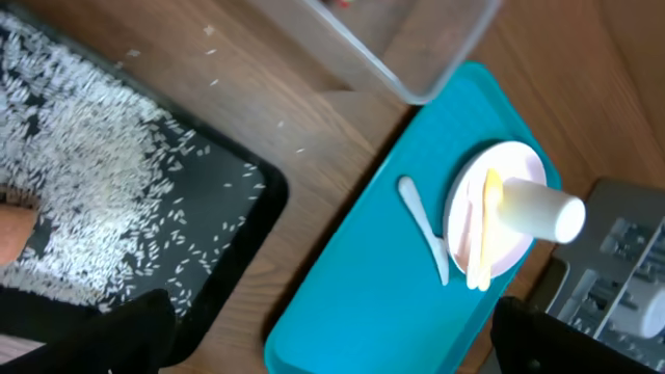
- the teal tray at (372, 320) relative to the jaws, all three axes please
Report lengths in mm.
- Right: 47 millimetres; down: 252 millimetres; forward: 225 millimetres
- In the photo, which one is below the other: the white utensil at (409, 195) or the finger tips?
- The finger tips
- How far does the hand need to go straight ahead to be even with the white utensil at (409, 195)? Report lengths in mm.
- Around 266 millimetres
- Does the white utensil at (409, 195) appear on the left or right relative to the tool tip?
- Right
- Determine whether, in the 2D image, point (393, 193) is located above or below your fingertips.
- Above
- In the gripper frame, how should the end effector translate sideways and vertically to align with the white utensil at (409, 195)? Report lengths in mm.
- Right: 85 millimetres; down: 103 millimetres
